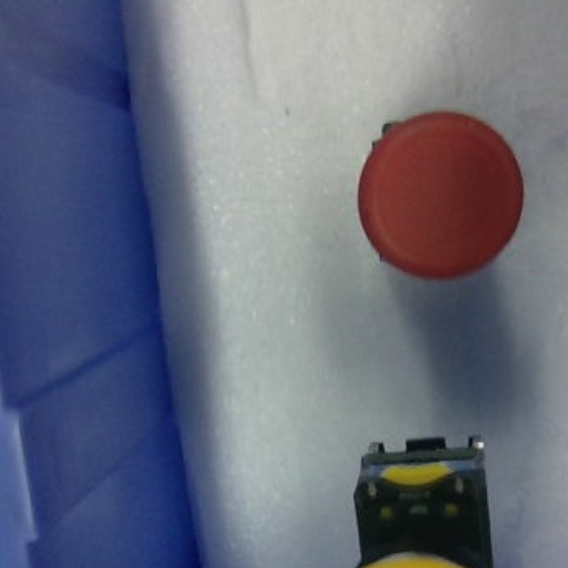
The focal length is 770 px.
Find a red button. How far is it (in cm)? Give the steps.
Pixel: (443, 190)
Opposite edges: (440, 113), (440, 278)
Apparent size = 278 - 113 = 165 px
Physical size ≈ 3.7 cm
Depth = focal length · physical size / apparent size = 770 · 3.7 / 165 = 17.3 cm
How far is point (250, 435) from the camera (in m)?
0.27
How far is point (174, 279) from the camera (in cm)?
25.6
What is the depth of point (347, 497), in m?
0.27
